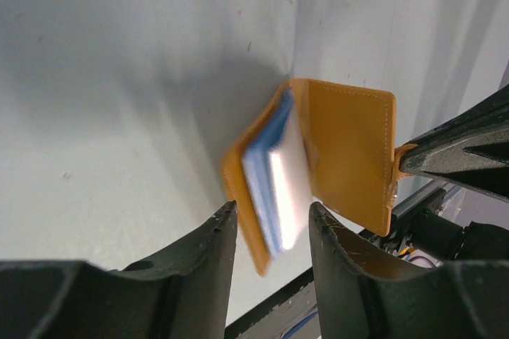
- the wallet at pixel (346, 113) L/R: Right
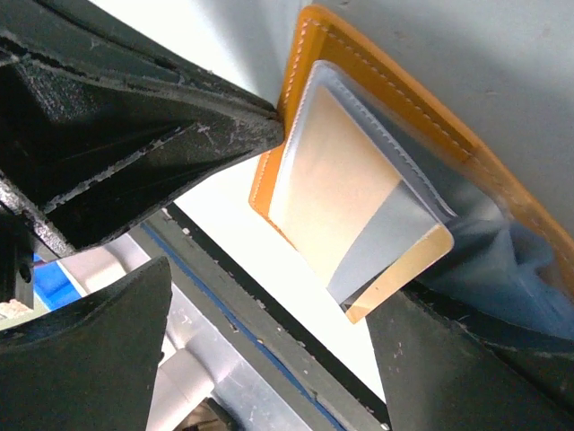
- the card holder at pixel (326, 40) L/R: Right
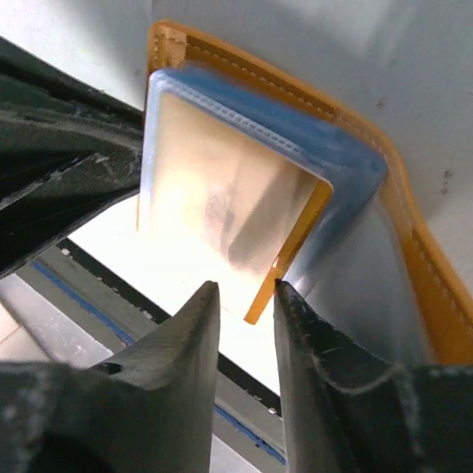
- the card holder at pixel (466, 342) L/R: Right
